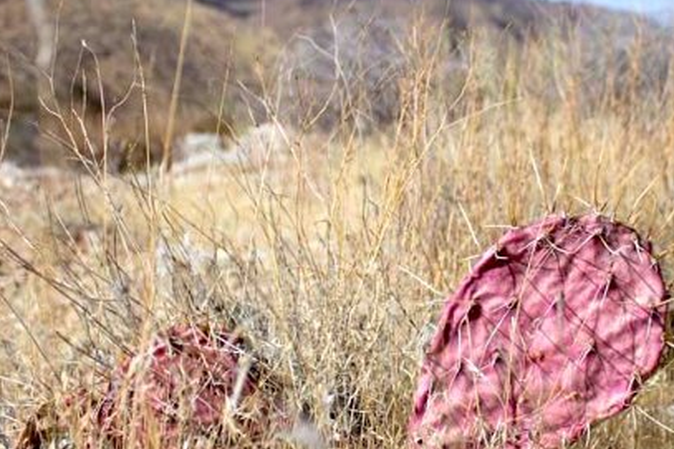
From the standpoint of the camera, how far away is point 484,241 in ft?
7.82

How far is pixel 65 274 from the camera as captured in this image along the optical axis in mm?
1942

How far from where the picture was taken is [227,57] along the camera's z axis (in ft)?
5.70

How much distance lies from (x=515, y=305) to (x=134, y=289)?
38.9 inches

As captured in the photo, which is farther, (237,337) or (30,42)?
(30,42)

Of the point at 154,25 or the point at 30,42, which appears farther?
the point at 154,25

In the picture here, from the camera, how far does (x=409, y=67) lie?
2223 mm

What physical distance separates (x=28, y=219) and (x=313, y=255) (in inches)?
118

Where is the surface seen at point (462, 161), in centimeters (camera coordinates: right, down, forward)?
(39, -19, 254)

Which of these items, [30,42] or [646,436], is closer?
[646,436]

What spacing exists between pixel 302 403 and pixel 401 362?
277 millimetres

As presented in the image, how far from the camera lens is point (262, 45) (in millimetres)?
2254

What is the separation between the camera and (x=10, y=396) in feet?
7.04

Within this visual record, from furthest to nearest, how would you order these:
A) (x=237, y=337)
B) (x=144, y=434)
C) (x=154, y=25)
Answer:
(x=154, y=25) > (x=237, y=337) > (x=144, y=434)

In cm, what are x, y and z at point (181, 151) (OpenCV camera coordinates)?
(-202, -96, 1121)

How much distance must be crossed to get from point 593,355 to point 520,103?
4.90 feet

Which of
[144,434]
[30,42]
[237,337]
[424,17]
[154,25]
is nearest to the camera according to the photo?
[144,434]

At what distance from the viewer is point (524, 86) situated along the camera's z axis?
10.4 feet

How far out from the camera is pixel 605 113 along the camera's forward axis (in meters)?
3.17

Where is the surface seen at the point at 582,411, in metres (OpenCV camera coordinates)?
(0.49, 0.37, 1.61)

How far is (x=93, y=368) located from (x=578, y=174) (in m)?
1.57

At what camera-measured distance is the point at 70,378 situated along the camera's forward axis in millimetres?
2073

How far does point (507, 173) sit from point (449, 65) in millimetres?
622
